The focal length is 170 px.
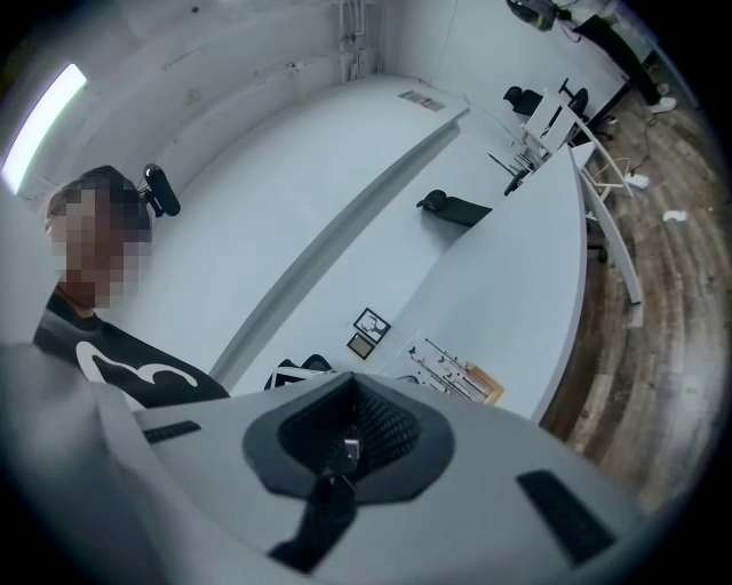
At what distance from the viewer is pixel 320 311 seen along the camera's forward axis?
3.495 ft

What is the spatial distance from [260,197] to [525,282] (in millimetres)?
1474

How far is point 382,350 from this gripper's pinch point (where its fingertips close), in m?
0.777

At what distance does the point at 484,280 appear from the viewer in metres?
0.418

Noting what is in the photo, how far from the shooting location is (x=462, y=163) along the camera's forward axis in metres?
1.270

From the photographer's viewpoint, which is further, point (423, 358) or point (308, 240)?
point (308, 240)

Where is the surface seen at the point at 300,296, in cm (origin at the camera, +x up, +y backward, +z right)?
(-2.9, -107.8, -41.3)

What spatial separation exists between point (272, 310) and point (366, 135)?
155.5 centimetres

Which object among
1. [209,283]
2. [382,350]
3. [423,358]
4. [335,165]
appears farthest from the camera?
[335,165]

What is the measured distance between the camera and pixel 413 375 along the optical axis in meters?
0.193

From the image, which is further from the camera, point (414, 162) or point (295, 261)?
point (414, 162)

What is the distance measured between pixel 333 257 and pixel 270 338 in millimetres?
675

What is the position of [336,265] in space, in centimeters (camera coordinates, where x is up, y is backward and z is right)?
(17.3, -111.5, -17.9)

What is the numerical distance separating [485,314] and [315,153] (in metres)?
1.517

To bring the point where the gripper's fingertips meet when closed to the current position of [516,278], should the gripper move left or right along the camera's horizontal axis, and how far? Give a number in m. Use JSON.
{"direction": "right", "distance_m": 0.326}

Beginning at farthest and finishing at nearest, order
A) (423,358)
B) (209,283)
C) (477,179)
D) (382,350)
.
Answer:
1. (477,179)
2. (209,283)
3. (382,350)
4. (423,358)

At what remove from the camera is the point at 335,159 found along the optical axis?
110.0 cm

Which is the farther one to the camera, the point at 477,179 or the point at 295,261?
the point at 477,179

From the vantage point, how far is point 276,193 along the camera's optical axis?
104.9 centimetres

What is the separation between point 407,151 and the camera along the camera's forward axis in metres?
1.117

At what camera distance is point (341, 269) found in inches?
43.75

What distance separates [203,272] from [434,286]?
1.479 m

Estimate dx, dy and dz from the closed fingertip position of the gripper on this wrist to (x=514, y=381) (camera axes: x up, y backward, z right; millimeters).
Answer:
(-57, -53, 192)

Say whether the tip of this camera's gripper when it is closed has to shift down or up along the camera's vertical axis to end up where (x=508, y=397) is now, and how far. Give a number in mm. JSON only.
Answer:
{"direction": "down", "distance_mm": 71}

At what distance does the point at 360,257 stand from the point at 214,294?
1.010 metres

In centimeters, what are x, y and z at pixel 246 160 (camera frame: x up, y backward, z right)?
(113.5, -110.3, -101.2)

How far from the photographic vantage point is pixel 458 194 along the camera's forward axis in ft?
3.971
